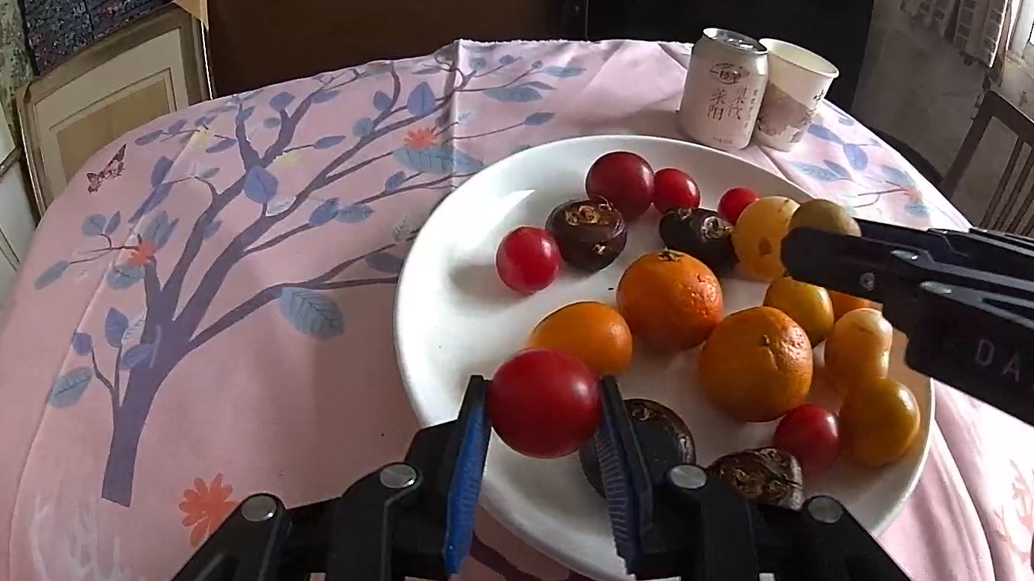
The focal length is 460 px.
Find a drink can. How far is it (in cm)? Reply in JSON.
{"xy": [727, 69], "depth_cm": 29.9}
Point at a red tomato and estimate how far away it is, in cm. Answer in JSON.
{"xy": [545, 404], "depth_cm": 10.9}
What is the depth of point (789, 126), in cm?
33.8
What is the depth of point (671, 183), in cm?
24.9
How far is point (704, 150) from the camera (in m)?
0.280
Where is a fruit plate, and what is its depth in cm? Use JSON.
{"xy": [457, 322], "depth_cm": 19.4}
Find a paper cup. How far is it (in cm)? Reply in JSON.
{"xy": [798, 76], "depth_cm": 30.1}
